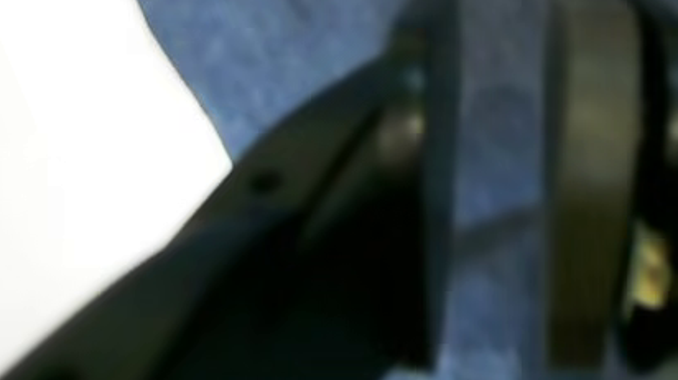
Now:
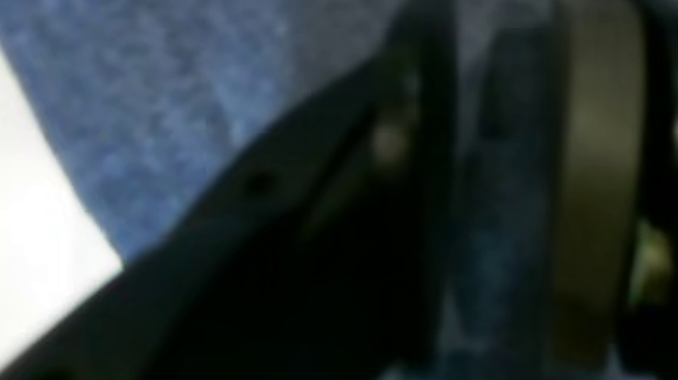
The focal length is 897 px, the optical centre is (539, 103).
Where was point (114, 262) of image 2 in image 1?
hidden
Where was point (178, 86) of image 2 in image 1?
hidden
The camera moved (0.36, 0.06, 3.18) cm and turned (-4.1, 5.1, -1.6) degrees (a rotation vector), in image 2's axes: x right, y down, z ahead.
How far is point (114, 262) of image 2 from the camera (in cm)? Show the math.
Match in image 1: hidden, so can't triangulate
Estimated depth ≈ 13.3 cm
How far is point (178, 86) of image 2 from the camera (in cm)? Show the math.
Match in image 1: hidden, so can't triangulate
Estimated depth ≈ 12.6 cm
